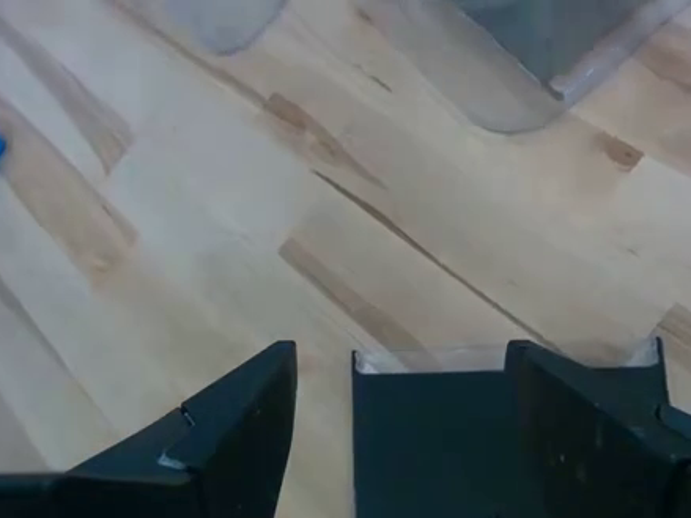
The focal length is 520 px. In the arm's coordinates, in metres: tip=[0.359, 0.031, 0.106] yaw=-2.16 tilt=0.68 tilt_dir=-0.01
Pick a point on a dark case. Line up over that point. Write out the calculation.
Dark case: pixel (446, 457)
Spot straight below the gripper: (500, 378)
Offset right in the picture ~ -0.021 m
Offset up in the picture ~ -0.031 m
Picture right, in the arm's axes = (cos(yaw), sin(yaw)) = (cos(-2.16), sin(-2.16)) = (-0.556, -0.831)
Picture up, in the arm's axes = (-sin(yaw), cos(yaw)) = (0.831, -0.556)
Move = offset right * picture right + offset up * picture up = -0.021 * (-0.556, -0.831) + (-0.031) * (0.831, -0.556) = (-0.014, 0.035) m
Target = tip + move = (0.359, 0.031) + (-0.014, 0.035) = (0.345, 0.066) m
Distance to move = sqrt((-0.014)**2 + 0.035**2) = 0.038 m
Lined up before moving (within 0.02 m)? 0.038 >= 0.02, so no
